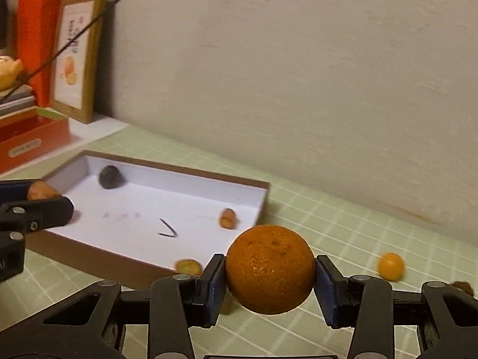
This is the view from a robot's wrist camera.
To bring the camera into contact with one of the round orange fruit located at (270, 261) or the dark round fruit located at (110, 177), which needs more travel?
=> the dark round fruit
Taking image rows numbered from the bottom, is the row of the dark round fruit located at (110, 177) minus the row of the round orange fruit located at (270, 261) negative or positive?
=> positive
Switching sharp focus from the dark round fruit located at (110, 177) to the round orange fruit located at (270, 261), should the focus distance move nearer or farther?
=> nearer
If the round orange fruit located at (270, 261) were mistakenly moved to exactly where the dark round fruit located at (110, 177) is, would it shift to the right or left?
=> left
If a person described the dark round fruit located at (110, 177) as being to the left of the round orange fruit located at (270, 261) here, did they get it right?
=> yes
